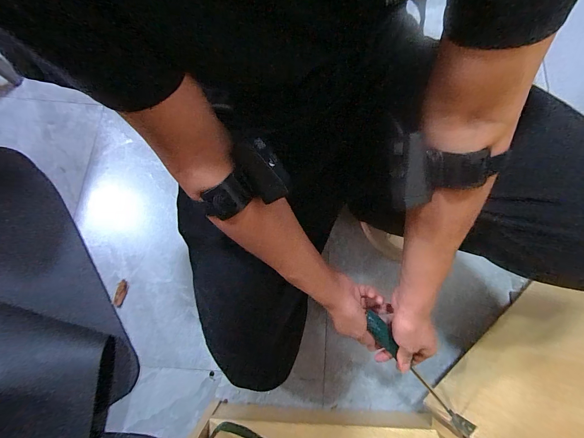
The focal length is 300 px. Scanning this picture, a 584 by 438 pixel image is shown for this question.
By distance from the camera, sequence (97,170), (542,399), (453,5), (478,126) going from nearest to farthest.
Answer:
1. (453,5)
2. (478,126)
3. (542,399)
4. (97,170)

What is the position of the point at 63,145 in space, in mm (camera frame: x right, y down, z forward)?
(-555, -180, 718)

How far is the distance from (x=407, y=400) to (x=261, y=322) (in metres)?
0.403

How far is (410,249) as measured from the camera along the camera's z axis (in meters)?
0.360

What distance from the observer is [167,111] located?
25.2 cm

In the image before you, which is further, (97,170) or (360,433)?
(97,170)

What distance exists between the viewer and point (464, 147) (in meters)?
0.269

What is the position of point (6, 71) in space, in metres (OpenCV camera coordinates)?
(-0.701, -0.362, 0.724)

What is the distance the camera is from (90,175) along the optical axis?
2.292ft

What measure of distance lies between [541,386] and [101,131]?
96.5 cm

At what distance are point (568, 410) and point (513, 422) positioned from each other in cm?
6.3

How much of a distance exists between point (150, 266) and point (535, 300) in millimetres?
764

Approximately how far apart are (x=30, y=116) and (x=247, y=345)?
770mm

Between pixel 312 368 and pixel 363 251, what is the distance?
0.273m

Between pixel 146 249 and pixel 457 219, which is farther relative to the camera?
pixel 146 249

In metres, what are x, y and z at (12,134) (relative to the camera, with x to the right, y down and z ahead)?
(-0.659, -0.199, 0.697)

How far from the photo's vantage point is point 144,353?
0.605m

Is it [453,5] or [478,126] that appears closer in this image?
[453,5]

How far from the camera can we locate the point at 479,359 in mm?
512

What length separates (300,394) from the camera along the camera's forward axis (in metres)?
0.600

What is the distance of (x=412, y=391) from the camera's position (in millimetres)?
607

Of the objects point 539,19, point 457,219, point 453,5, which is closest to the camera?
point 539,19

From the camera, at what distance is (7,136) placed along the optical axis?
0.693 m
